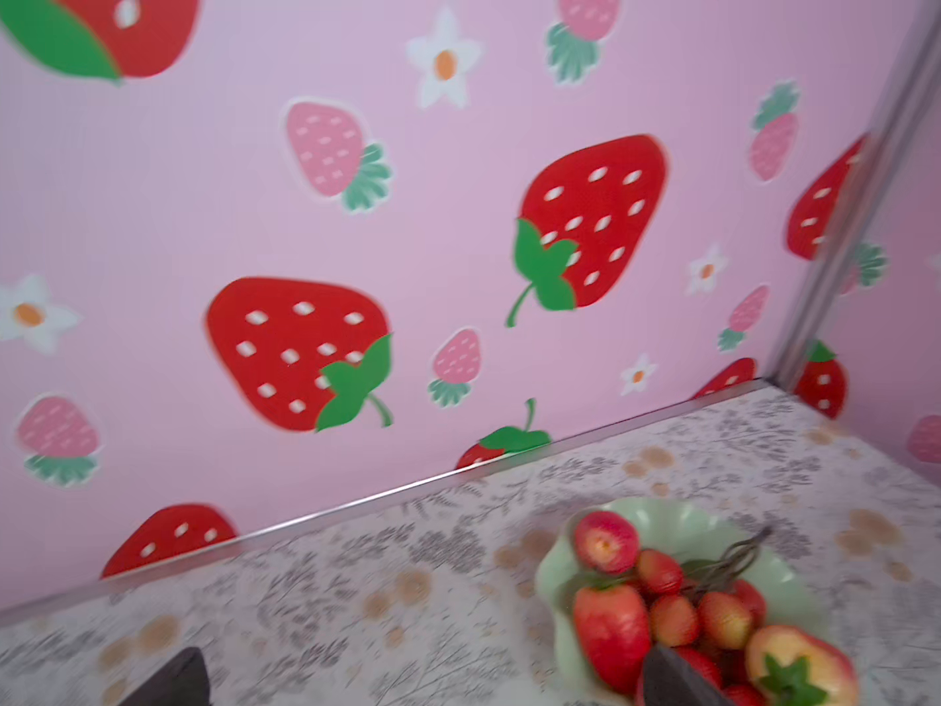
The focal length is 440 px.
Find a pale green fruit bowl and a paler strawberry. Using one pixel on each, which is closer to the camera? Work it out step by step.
Pale green fruit bowl: pixel (679, 528), depth ≈ 46.3 cm
Paler strawberry: pixel (343, 167), depth ≈ 36.8 cm
Compare the depths: 36.8 < 46.3
Closer: paler strawberry
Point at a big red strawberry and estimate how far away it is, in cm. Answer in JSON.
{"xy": [815, 205], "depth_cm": 57.5}
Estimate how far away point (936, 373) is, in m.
0.521
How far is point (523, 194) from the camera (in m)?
0.440
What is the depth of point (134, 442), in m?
0.437
